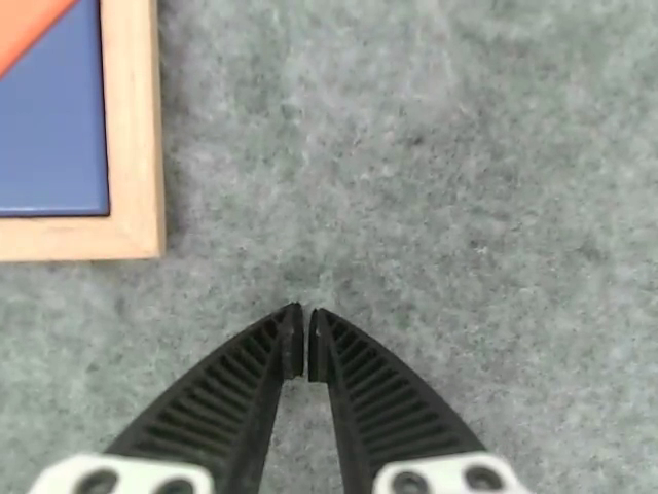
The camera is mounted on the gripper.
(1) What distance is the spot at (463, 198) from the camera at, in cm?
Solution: 12.8
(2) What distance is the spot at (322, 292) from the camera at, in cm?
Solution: 12.4
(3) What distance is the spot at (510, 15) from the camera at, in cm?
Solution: 12.4
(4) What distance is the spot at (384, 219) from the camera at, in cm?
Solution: 12.5
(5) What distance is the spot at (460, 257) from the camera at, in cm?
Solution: 12.9
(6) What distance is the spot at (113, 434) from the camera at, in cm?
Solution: 12.1
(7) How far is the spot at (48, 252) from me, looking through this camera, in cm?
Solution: 10.8
